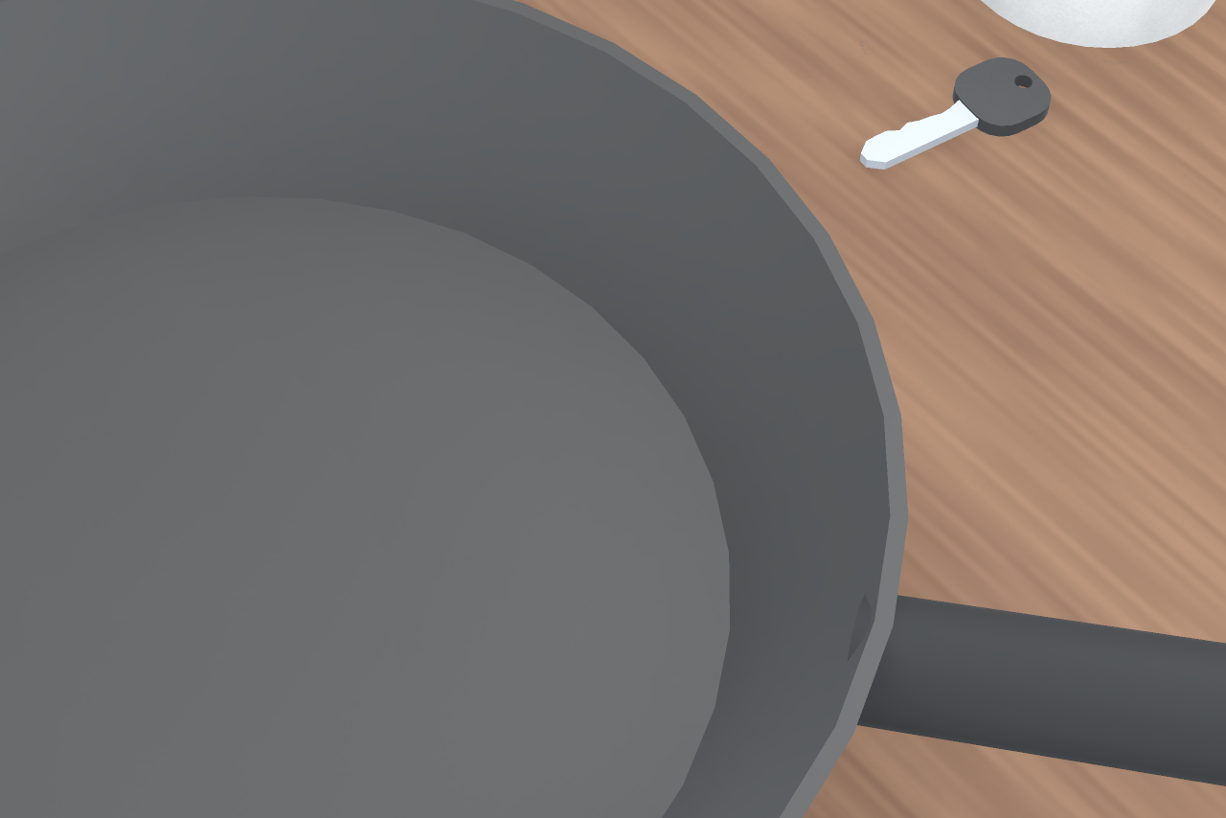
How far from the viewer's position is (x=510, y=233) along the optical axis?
44.4 centimetres

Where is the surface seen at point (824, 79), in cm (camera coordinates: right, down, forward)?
(4.7, -7.2, 48.2)

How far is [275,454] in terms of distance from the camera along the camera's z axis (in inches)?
16.34

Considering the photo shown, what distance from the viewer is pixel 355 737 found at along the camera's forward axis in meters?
0.380

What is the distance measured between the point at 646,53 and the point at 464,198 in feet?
0.216

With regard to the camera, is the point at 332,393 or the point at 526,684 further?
the point at 332,393

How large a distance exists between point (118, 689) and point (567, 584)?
8.2 centimetres

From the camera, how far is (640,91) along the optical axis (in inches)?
16.54

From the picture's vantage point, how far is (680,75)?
0.482 metres

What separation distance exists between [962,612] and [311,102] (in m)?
0.179

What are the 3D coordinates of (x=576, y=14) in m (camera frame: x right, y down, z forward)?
(-0.008, -0.089, 0.493)

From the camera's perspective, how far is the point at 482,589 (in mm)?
398

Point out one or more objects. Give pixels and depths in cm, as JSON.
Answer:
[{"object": "key", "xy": [974, 106], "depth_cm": 47.3}]

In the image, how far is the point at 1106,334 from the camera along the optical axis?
0.441 meters

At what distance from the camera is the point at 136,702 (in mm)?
383

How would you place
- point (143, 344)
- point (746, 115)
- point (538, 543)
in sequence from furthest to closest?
point (746, 115)
point (143, 344)
point (538, 543)

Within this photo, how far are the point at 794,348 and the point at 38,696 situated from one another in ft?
0.484
